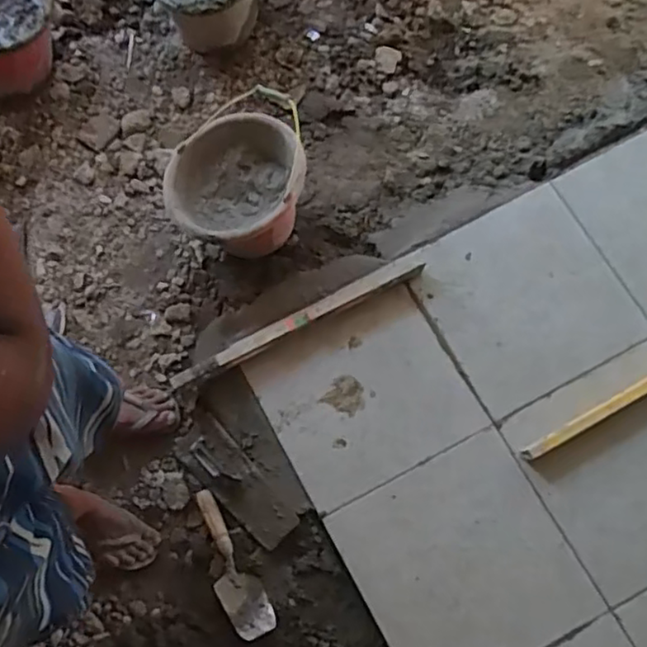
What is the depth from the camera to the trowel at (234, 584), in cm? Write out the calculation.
Edge pixels: (195, 495), (269, 632)
Actual size across the line of sight ≈ 30.6 cm
Apparent size = √((269 − 195)² + (632 − 495)²) = 156 px
Focal length ≈ 650 px
Distance from the camera = focal length × actual size ÷ apparent size = 650 × 30.6 ÷ 156 = 127.5 cm
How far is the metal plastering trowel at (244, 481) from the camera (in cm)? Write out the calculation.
Edge pixels: (189, 431), (287, 535)
Actual size across the line of sight ≈ 28.9 cm
Apparent size = √((287 − 189)² + (535 − 431)²) = 143 px
Distance from the camera = focal length × actual size ÷ apparent size = 650 × 28.9 ÷ 143 = 131.4 cm
